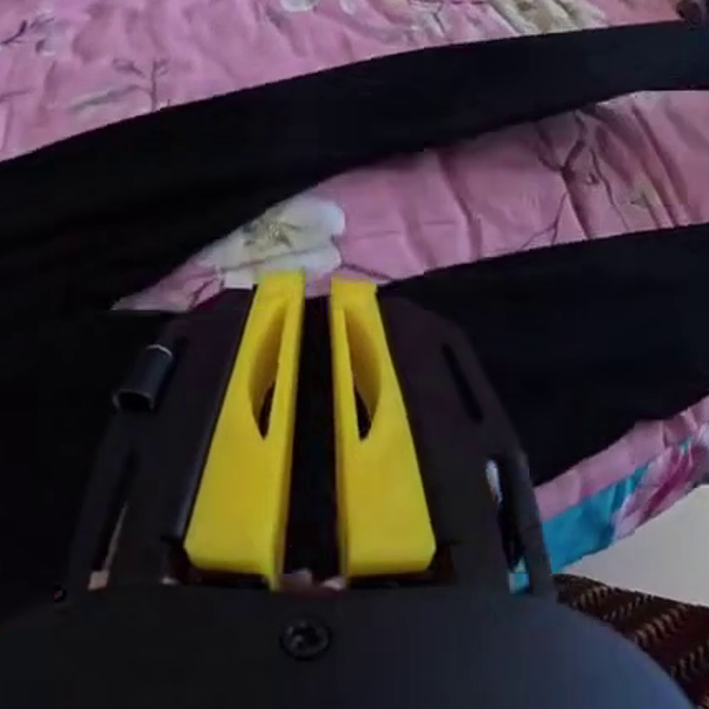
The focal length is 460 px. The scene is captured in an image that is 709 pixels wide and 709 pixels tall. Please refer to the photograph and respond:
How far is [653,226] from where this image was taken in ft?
1.122

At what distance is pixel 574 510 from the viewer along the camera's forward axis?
300mm

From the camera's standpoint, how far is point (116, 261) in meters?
0.262

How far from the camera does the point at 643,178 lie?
0.355 meters

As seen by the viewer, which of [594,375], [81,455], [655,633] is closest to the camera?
[81,455]

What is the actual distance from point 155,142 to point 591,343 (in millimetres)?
320

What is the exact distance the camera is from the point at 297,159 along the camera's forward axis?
28.9cm

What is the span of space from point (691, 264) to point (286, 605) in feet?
1.292

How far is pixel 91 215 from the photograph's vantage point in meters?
0.259

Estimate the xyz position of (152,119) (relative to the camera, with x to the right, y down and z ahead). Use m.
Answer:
(-0.141, -0.160, 0.276)

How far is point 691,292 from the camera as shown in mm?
310

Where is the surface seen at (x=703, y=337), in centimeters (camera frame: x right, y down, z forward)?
(27.2, -0.2, 30.7)

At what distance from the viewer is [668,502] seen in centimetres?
35.2

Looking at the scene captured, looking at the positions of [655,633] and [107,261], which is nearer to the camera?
[107,261]

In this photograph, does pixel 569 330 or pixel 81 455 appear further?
pixel 569 330

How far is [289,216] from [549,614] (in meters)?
0.277

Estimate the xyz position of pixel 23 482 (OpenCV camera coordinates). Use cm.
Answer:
(-19.0, 8.3, 22.8)

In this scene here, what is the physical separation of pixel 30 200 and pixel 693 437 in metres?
0.515

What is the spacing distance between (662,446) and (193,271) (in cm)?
35.0

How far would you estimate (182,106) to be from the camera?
283 millimetres

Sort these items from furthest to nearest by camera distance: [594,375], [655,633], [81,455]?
[655,633]
[594,375]
[81,455]

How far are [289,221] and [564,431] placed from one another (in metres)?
0.221
